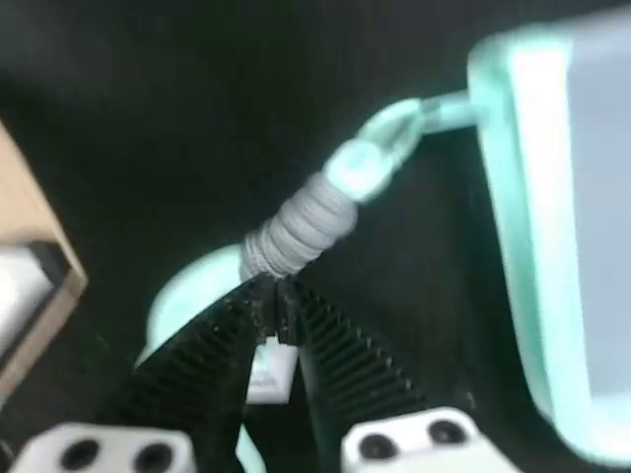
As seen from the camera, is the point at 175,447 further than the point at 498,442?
No

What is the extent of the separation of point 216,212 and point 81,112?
0.044m

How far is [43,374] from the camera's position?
0.460ft

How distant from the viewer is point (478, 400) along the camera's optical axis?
13.9 cm

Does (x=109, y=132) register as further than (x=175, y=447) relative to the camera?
Yes

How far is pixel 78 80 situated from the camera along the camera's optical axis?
0.117 metres

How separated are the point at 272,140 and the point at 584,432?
0.115 m

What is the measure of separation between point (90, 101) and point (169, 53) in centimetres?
2.5

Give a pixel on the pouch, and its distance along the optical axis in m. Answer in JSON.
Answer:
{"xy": [552, 246], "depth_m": 0.107}

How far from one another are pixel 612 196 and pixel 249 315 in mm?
103

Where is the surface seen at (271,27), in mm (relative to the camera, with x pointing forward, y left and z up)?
(114, 10, 52)

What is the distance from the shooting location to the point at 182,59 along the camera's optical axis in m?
0.116

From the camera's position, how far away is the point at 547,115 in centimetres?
9.7

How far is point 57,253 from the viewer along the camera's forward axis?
12.7 centimetres

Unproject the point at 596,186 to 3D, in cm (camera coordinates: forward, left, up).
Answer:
(12.2, -7.8, 1.2)

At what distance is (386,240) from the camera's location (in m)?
0.126

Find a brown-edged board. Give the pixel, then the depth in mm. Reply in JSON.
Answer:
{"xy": [31, 267], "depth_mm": 125}

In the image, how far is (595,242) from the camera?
0.126 m
